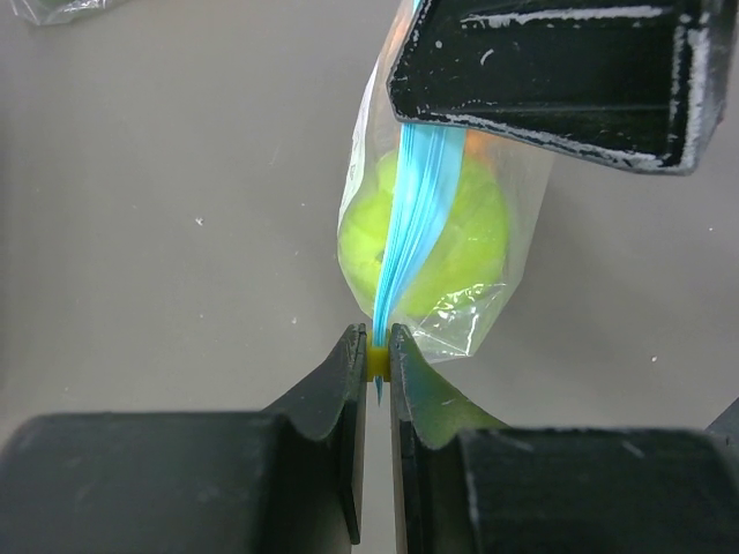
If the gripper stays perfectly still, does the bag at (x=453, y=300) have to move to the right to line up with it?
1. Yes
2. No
2. No
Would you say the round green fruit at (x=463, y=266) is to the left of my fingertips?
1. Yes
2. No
2. No
